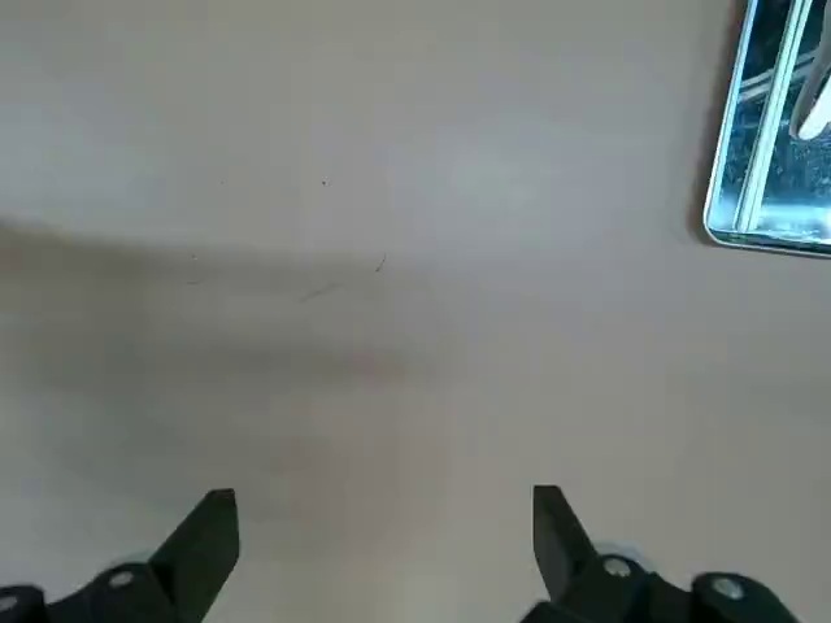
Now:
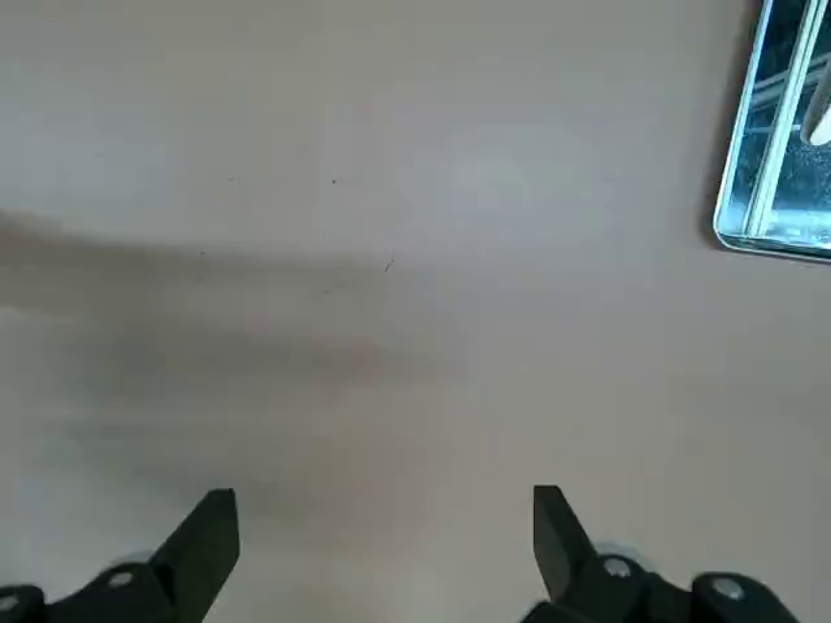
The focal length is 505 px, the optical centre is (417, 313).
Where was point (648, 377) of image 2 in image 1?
[642, 373]
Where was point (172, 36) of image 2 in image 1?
[163, 40]
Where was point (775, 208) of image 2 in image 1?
[765, 203]
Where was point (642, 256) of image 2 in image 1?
[633, 253]
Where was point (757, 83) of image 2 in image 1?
[744, 81]
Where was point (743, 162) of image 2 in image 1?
[732, 159]
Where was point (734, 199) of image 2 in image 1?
[723, 195]
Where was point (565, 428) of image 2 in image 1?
[559, 426]
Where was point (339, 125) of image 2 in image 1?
[330, 126]
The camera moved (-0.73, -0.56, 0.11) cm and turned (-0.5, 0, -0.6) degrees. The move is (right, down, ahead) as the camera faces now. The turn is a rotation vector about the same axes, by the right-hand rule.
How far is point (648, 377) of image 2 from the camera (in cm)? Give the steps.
Same point in image 1: (642, 373)
Lens distortion: small
With the camera's turn undone = (642, 373) rotated by (0.5, 0, 0.6) degrees = (641, 371)
Shift in x = 641 - 648 = -7 px, too small to triangulate
Estimated depth ≈ 53.4 cm
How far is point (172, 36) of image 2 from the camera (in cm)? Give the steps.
Same point in image 1: (163, 40)
Lens distortion: small
With the camera's turn undone = (163, 40) rotated by (0.5, 0, 0.6) degrees = (165, 32)
Shift in x = 165 - 172 = -7 px, too small to triangulate
Estimated depth ≈ 48.3 cm
